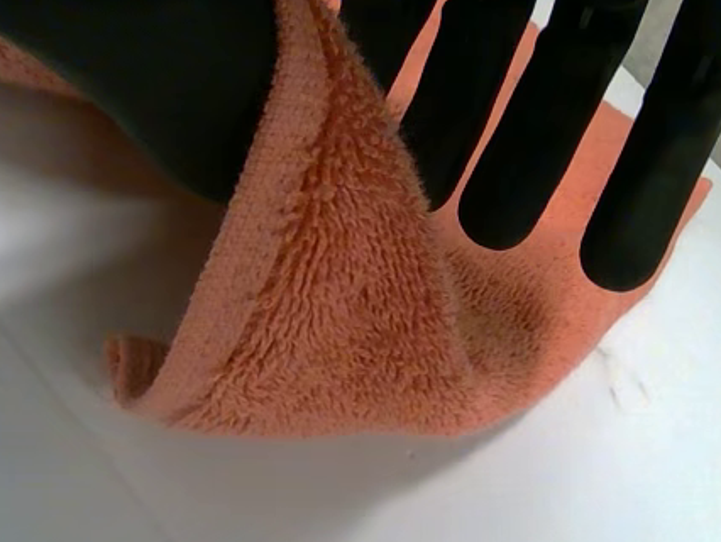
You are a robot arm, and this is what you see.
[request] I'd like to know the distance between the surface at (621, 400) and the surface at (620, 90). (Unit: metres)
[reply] A string stretched from the surface at (621, 400) to the surface at (620, 90) would measure 0.343 metres.
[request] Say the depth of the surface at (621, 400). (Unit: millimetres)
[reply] Seen from the camera, the surface at (621, 400) lies at a depth of 217 millimetres.
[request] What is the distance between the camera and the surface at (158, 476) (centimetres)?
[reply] The range from the camera to the surface at (158, 476) is 12.4 centimetres.
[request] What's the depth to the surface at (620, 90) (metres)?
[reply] From where the picture was taken, the surface at (620, 90) is about 0.489 metres away.
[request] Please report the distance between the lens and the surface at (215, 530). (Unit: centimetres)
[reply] Looking through the camera, the surface at (215, 530) is about 12.4 centimetres away.
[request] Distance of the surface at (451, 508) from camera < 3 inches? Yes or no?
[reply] No.
